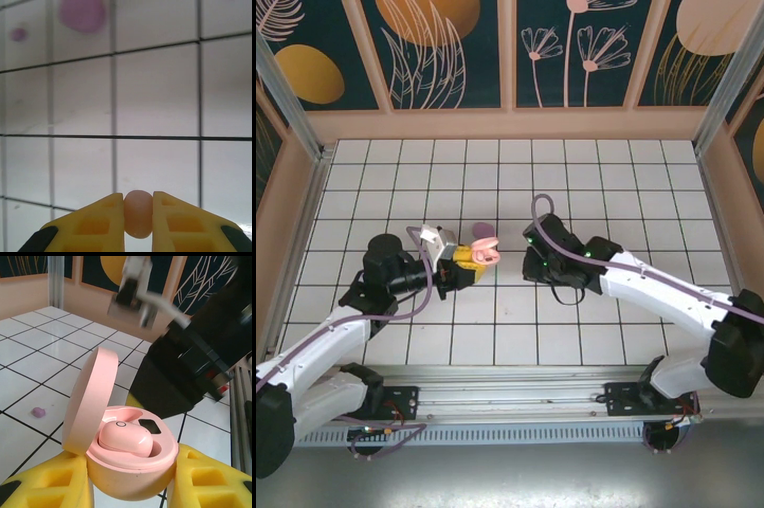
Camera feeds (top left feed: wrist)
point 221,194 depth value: 8 inches
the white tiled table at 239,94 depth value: 8 inches
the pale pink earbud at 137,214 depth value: 3 inches
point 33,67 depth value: 12 inches
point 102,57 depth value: 10 inches
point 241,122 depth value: 8 inches
